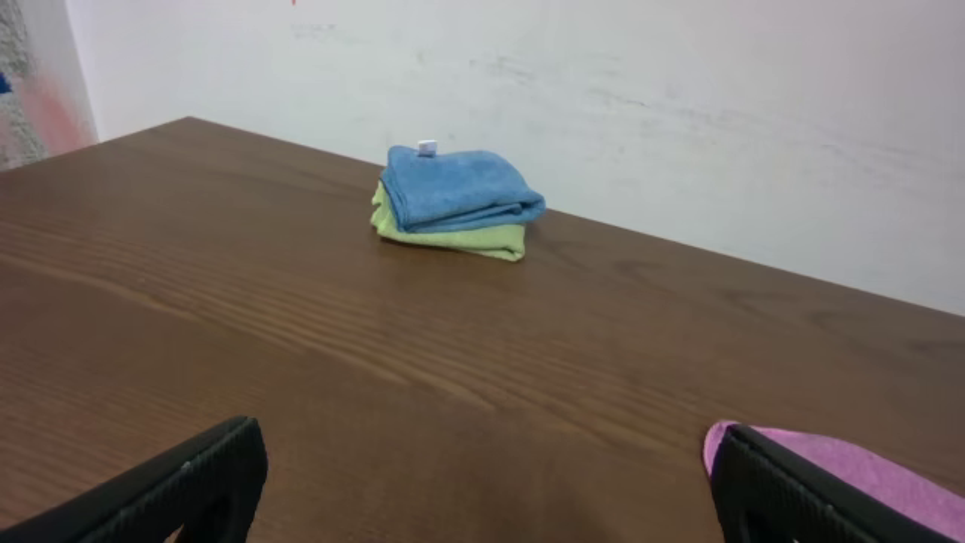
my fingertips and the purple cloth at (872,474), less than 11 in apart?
No.
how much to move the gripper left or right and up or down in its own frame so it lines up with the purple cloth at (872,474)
Right: 10.4 in; down: 7.8 in.
